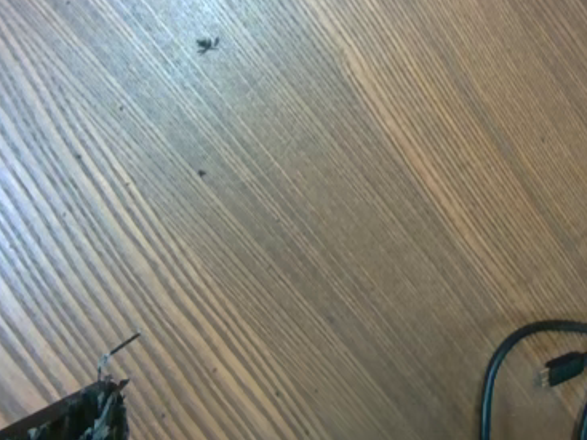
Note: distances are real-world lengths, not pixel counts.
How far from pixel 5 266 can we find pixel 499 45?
0.934 ft

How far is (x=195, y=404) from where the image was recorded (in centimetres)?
28.7

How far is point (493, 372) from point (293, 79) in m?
0.198

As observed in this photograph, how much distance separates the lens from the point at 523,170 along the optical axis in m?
0.280

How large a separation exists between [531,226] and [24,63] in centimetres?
27.9

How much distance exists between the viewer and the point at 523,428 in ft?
0.933

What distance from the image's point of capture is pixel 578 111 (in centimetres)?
27.8

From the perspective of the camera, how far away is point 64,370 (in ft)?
0.942

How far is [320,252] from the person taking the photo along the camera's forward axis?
0.928 ft

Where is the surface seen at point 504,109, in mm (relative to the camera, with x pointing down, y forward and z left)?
(-62, 279, -119)

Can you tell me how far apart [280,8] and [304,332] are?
0.172 meters

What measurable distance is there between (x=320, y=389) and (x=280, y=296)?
0.056 metres

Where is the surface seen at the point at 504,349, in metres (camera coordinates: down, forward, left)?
(0.075, 0.282, -0.122)

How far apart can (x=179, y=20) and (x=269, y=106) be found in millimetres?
62

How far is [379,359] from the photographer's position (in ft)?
0.933

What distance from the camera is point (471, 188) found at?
0.280 meters

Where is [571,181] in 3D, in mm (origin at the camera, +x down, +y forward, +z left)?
(-23, 279, -161)

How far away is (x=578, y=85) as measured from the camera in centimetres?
27.8
